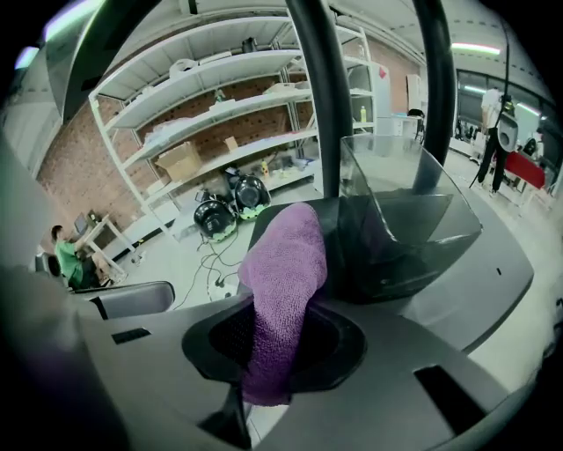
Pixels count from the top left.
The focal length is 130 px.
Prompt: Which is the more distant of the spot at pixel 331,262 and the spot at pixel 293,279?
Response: spot at pixel 331,262

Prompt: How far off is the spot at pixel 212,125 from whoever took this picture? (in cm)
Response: 130.3

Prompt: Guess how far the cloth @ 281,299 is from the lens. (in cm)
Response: 7.3

